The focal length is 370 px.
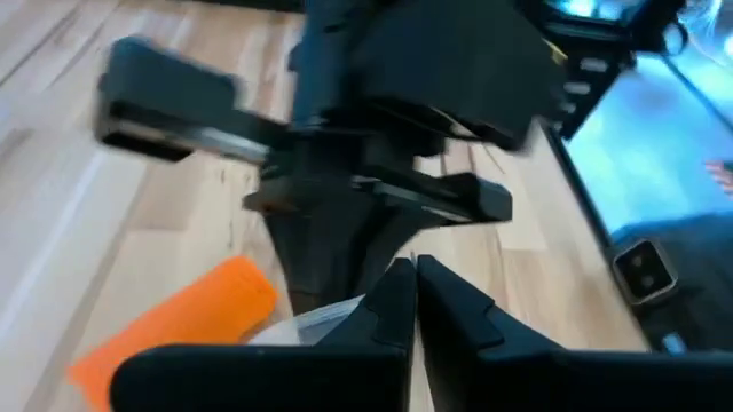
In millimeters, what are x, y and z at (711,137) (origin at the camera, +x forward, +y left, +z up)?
(1736, -1619, 341)

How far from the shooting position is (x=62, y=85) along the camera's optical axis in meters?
0.376

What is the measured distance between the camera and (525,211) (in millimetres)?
348

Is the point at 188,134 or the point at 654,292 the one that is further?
the point at 654,292

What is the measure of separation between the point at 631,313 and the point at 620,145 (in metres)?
1.621

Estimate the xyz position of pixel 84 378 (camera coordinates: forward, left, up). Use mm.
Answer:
(203, 159, -94)

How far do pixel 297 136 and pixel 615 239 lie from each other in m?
0.323

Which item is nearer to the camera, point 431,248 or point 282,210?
point 282,210

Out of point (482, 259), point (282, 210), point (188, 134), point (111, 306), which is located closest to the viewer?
point (188, 134)

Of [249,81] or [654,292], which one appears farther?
[249,81]

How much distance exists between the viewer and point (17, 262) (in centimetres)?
26.3

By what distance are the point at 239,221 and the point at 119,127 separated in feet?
0.661

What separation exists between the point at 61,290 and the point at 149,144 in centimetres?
20.3

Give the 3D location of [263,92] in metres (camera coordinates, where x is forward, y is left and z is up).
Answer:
(0.412, 0.118, 0.131)

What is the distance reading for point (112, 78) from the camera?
10.4 centimetres

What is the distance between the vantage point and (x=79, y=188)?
0.306 metres

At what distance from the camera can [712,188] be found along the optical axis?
1.503m

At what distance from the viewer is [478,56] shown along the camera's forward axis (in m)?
0.119

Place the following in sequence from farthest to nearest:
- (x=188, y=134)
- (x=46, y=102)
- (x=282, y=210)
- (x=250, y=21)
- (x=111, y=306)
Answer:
(x=250, y=21) → (x=46, y=102) → (x=111, y=306) → (x=282, y=210) → (x=188, y=134)

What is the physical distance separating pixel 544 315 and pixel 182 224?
29.6 centimetres

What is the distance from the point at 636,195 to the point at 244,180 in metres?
1.577

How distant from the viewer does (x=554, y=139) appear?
42.1 centimetres

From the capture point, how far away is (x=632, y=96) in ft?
6.215
